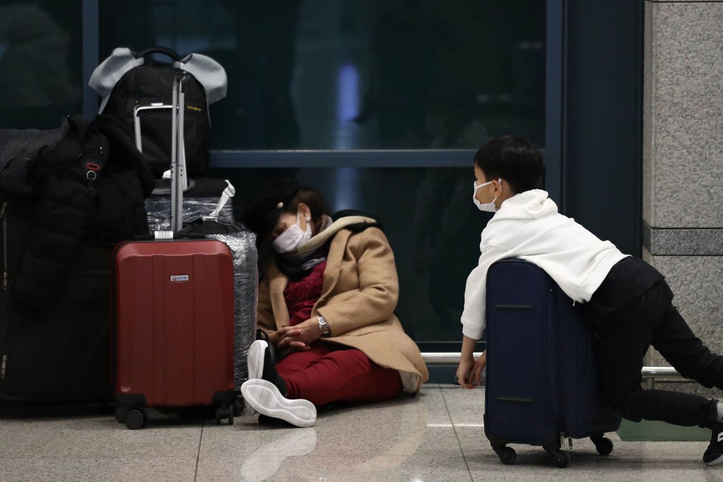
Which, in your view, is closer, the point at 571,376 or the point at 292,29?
the point at 571,376

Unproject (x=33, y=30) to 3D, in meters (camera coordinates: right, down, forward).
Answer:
(-1.44, -0.92, 9.11)

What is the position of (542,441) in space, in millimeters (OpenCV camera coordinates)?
(563, 623, 6451)

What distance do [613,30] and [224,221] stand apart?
1.98 metres

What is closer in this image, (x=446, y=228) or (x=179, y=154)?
(x=179, y=154)

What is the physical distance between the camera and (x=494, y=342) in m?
6.53

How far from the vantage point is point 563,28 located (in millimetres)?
9087

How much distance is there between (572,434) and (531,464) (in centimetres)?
25

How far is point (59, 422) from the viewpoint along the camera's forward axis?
304 inches

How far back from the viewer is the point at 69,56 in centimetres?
915

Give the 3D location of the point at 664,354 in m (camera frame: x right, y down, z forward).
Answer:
(0.98, 0.37, 6.72)

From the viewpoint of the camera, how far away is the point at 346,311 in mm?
8297

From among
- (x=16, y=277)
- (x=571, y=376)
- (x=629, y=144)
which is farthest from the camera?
(x=629, y=144)

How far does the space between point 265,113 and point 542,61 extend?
126cm

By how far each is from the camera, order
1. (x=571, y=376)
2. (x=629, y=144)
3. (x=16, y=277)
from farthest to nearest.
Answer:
(x=629, y=144), (x=16, y=277), (x=571, y=376)

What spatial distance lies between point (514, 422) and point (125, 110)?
2.68 m

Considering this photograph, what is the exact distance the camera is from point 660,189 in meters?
8.74

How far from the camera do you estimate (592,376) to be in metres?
6.47

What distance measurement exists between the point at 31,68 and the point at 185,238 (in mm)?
1895

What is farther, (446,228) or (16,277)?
(446,228)

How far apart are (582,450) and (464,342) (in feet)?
2.02

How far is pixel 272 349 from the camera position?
7359mm

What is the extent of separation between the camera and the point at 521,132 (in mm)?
9352
